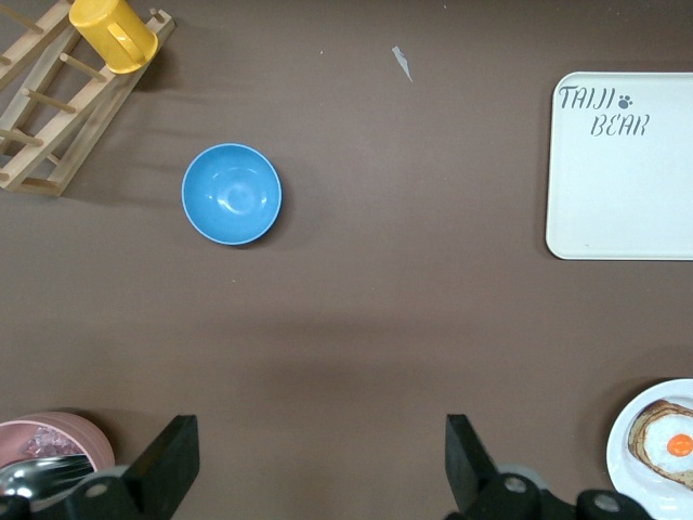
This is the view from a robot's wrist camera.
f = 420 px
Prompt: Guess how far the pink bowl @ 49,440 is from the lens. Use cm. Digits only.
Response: 62.3

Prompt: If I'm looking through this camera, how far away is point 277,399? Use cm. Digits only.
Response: 64.5

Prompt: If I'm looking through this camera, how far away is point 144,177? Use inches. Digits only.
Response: 24.2

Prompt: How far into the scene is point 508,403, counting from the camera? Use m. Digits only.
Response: 0.644

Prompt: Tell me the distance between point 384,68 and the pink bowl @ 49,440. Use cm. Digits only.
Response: 73.9

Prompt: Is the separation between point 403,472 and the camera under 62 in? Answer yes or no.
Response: yes

